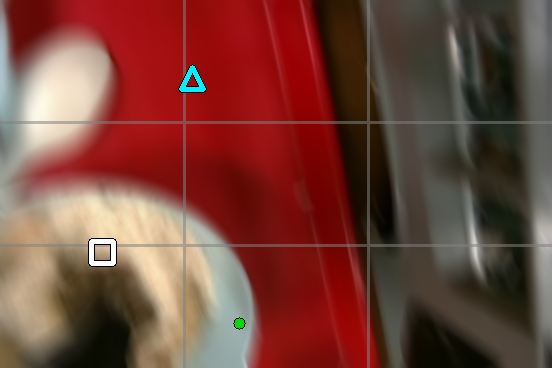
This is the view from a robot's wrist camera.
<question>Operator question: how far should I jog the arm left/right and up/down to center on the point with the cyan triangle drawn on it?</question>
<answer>left 0.032 m / up 0.033 m</answer>
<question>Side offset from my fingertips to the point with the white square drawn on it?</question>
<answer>left 0.068 m</answer>
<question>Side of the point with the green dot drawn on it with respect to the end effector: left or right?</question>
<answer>left</answer>
